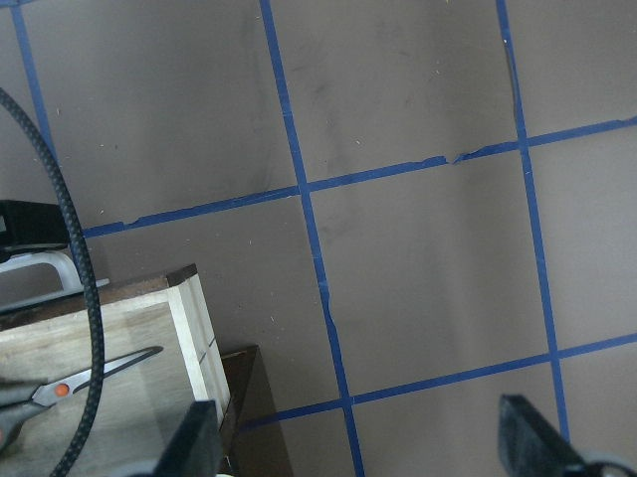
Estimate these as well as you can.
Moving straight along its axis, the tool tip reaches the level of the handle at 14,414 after 17.4 cm.
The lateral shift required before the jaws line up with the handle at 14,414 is 24.4 cm left.
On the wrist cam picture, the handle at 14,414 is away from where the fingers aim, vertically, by 9.3 cm down.
